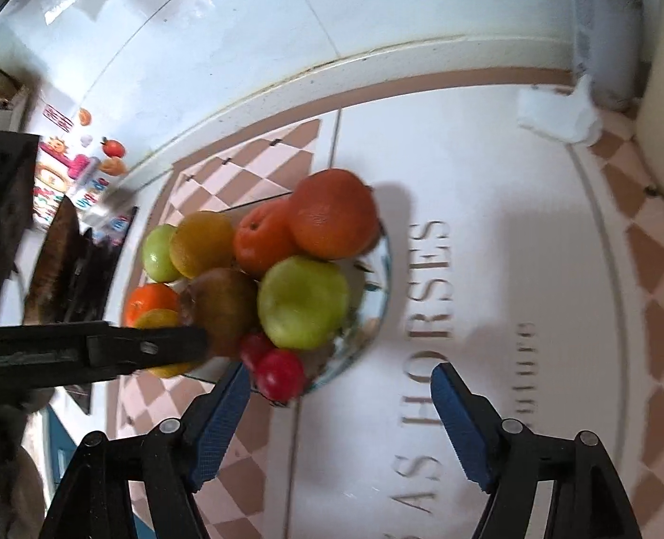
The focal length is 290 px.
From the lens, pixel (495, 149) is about 20.0 centimetres away.
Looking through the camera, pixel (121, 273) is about 40.2 centimetres away.
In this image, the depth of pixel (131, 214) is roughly 46.6 centimetres.
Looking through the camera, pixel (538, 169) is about 17.7 centimetres away.
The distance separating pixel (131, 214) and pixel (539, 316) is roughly 62.4 centimetres.
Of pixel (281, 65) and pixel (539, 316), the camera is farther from pixel (281, 65).
